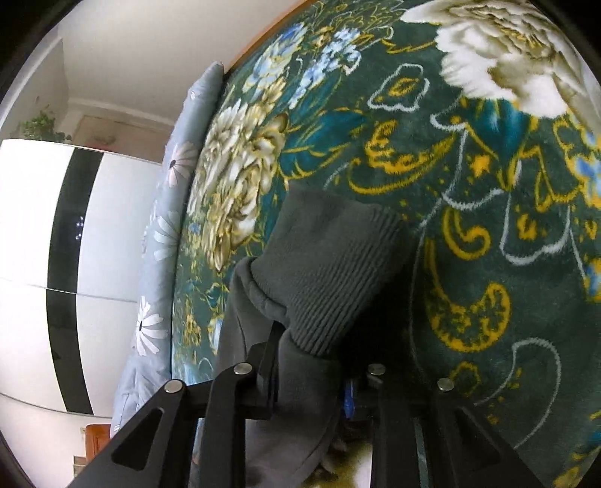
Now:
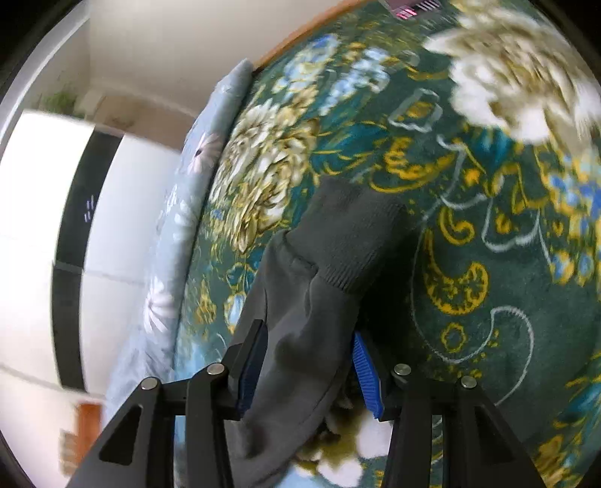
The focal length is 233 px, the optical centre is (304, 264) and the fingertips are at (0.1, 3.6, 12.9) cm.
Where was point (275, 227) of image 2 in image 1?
[248, 242]
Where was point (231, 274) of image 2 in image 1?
[210, 294]
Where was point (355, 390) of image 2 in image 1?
[350, 436]
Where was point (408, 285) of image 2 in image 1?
[405, 314]
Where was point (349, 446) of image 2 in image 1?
[348, 484]
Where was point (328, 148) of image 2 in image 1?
[298, 145]
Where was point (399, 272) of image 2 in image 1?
[393, 300]
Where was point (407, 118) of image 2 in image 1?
[388, 97]
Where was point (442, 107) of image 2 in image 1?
[429, 79]
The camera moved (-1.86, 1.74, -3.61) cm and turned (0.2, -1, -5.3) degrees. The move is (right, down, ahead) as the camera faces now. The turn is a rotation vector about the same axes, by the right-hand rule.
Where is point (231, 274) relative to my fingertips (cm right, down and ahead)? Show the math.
In image 1: (210, 294)
Lens distortion: too large to triangulate
Depth by eye ≈ 35.6 cm
Right of the camera ≈ -11.7 cm
Down from the camera ≈ 1.6 cm
Offset = (right, down, depth) − fingertips = (-11.7, 1.6, 35.6) − (0.1, 3.6, 12.9) = (-11.8, -2.0, 22.7) cm
Would the fingertips close on that exact spot? no
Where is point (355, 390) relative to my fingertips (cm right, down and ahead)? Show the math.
In image 1: (350, 436)
Lens distortion: too large to triangulate
Depth by eye ≈ 16.0 cm
Right of the camera ≈ 3.9 cm
Down from the camera ≈ 9.9 cm
Offset = (right, down, depth) − fingertips = (3.9, 9.9, 16.0) − (0.1, 3.6, 12.9) = (3.8, 6.3, 3.1) cm
Would the fingertips close on that exact spot? no
